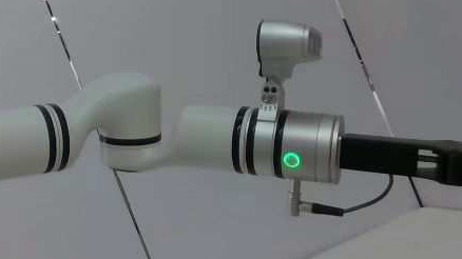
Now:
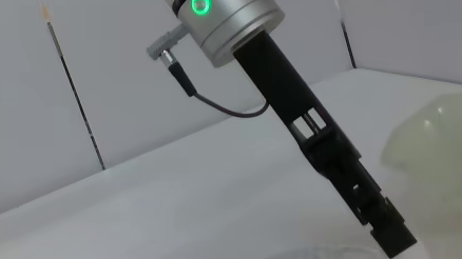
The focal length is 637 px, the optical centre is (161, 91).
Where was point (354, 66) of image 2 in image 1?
[421, 206]
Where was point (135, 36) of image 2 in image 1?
[199, 183]
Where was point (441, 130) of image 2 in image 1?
out of view
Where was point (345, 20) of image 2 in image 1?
hidden
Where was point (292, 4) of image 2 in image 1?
hidden
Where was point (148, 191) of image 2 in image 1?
out of view
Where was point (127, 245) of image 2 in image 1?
out of view
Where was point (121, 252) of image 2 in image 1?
out of view
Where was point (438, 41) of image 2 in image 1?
out of view
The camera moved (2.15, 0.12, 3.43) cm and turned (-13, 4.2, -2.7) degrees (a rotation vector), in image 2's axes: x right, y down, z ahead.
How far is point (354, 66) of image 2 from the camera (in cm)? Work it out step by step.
Same point in image 1: (421, 206)
Lens distortion: small
Without the rotation = (421, 206) rotated by (13, -4.2, 2.7) degrees = (362, 70)
Disparity in x = 362 - 354 = 8 px, too small to triangulate
Depth: about 96.3 cm
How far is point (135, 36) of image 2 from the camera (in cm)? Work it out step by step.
Same point in image 1: (199, 183)
Lens distortion: small
Without the rotation = (199, 183) rotated by (13, -4.2, 2.7) degrees = (151, 38)
Disparity in x = 151 - 135 = 16 px
Pixels from centre = 151 - 161 = -10 px
Depth = (focal length * move right - pixels from centre * move ahead) / disparity = (637 * 2.15 - (-10) * 3.43) / 16 = (1369.55 - (-34.3)) / 16 = 1403.85 / 16 = 87.7 cm
